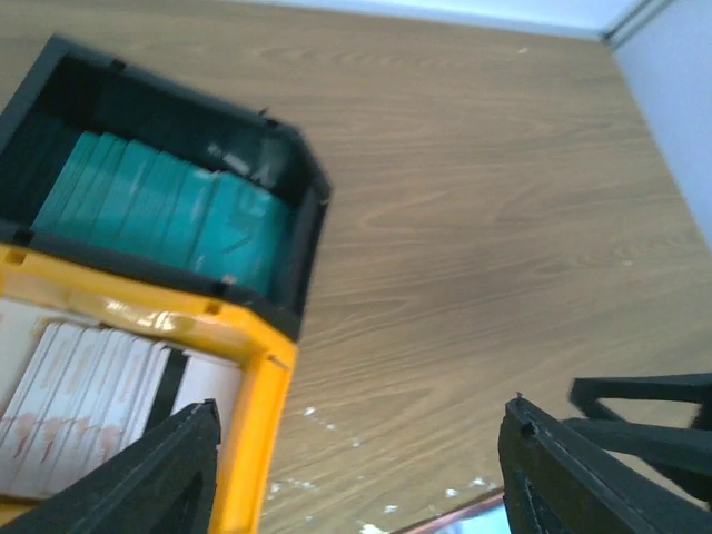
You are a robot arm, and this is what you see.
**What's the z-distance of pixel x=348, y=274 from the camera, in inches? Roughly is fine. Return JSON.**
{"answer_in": 13}

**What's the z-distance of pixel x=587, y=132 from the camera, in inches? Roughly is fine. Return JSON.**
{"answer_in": 20}

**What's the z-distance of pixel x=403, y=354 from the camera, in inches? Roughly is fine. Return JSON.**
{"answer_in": 13}

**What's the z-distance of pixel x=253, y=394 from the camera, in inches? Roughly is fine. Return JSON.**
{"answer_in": 10}

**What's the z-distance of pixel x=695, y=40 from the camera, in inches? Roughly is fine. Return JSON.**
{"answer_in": 22}

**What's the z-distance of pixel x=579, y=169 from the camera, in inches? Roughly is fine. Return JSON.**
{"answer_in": 19}

